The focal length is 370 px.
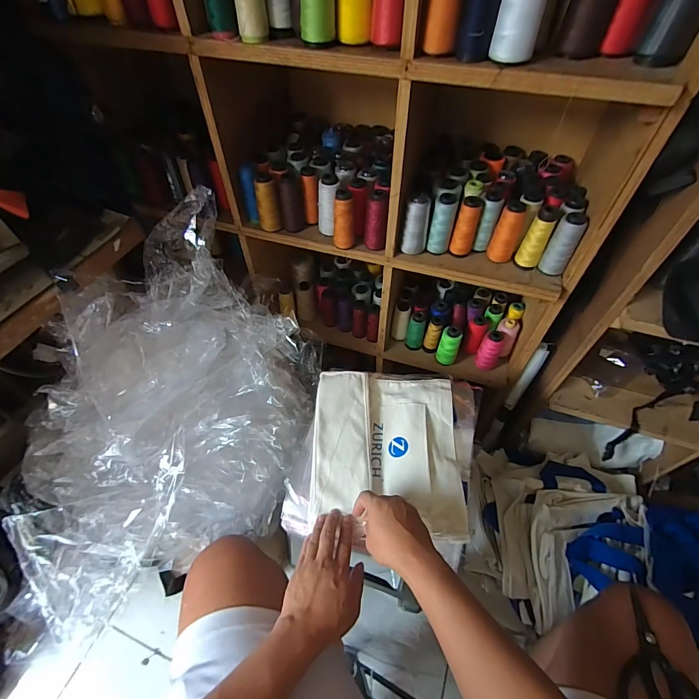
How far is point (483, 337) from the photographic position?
925mm

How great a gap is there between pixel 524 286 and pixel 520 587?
0.634 meters

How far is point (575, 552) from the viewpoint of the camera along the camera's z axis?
31.11 inches

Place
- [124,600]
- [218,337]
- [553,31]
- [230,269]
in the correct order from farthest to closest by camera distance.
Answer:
[230,269] → [124,600] → [218,337] → [553,31]

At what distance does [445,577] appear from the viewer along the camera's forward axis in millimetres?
403

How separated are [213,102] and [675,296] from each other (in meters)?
0.890

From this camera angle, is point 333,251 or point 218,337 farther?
point 333,251

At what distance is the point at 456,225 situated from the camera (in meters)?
0.693

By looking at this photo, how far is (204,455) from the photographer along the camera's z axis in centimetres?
69.1

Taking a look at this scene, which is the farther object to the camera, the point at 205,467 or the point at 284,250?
the point at 284,250

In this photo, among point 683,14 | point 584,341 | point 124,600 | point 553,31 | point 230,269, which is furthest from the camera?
point 230,269

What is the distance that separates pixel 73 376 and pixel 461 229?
802mm

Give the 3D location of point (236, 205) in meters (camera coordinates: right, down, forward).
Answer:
(-0.237, -0.302, 0.767)

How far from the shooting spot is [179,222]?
70.7 centimetres

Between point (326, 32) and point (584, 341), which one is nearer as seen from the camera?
point (326, 32)

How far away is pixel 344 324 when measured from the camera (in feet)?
3.324

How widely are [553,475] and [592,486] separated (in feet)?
0.361

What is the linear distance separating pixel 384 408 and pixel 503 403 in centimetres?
48.5

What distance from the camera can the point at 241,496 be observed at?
678 mm

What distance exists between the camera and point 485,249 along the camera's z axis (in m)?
0.730

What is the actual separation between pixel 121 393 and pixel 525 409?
96.5cm

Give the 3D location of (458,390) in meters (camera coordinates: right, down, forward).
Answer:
(0.217, 0.082, 0.730)

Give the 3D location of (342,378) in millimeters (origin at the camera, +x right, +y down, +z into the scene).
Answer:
(-14, 55, 705)
